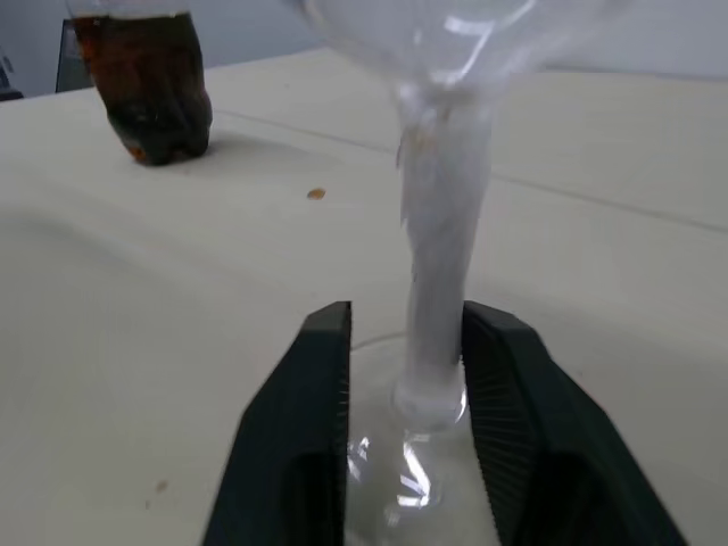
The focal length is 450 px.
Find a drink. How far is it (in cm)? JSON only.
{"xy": [142, 61], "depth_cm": 26.2}
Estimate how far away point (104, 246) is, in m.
0.21
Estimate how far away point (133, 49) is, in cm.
25.7
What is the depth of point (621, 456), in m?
0.06
